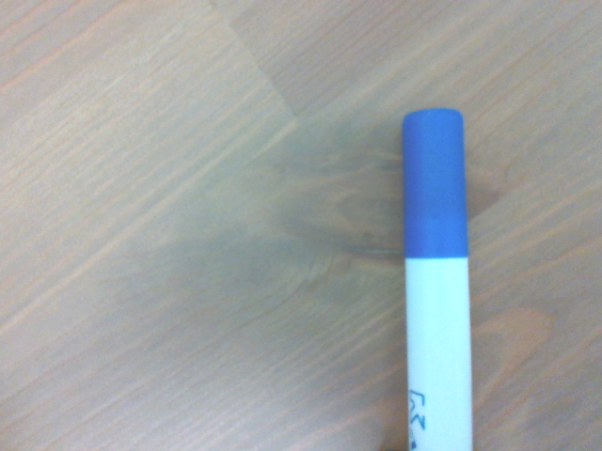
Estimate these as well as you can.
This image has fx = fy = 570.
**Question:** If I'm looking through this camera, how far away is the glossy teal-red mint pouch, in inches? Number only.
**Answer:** Not found.

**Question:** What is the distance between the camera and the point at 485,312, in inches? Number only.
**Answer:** 5.9

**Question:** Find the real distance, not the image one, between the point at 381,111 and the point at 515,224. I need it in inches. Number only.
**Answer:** 1.8

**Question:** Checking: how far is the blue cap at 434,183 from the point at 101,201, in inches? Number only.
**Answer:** 3.4

